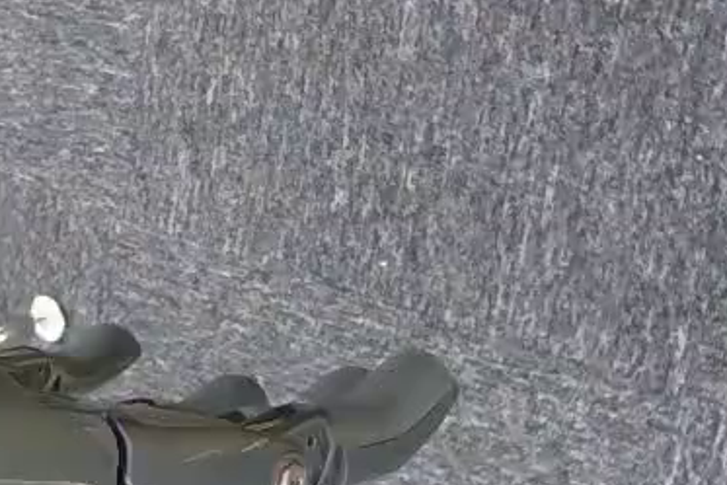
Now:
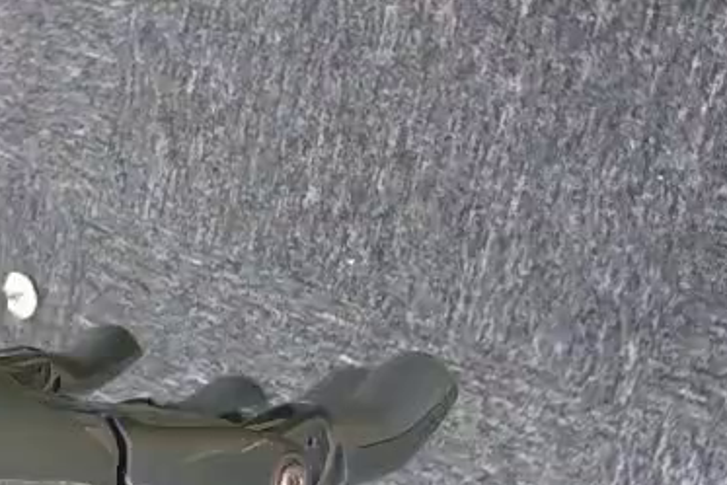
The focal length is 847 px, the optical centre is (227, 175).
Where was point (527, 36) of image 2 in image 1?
[552, 21]
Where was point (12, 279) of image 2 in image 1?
[39, 302]
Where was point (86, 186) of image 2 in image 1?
[109, 203]
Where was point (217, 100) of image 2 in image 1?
[238, 108]
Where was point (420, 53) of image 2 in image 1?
[442, 47]
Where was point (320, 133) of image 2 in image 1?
[345, 134]
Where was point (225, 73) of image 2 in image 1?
[244, 80]
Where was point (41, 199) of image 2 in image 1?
[64, 220]
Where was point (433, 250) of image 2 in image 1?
[468, 246]
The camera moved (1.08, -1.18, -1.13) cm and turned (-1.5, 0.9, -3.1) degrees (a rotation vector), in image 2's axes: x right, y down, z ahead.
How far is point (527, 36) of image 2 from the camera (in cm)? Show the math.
In image 1: (552, 21)
Lens distortion: small
With the camera's turn undone = (552, 21) rotated by (1.5, -0.9, 3.1) degrees = (547, 16)
Shift in x = 547 − 527 = 20 px
Pixels from centre = 547 − 227 = 320 px
Depth = (focal length × move right − pixels from centre × move ahead) / shift = (847 × 1.08 − 320 × (-1.13)) / 20 = (914.76 − (-361.6)) / 20 = 1276.36 / 20 = 63.8 cm
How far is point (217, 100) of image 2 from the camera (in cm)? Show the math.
In image 1: (238, 108)
Lens distortion: small
With the camera's turn undone = (238, 108) rotated by (1.5, -0.9, 3.1) degrees = (229, 86)
Shift in y = 86 − 100 = -14 px
Pixels from centre = 86 − 175 = -89 px
Depth = (focal length × move down − pixels from centre × move ahead) / shift = (847 × (-1.18) − (-89) × (-1.13)) / (-14) = (-999.46 − 100.57) / (-14) = -1100.03 / (-14) = 78.6 cm
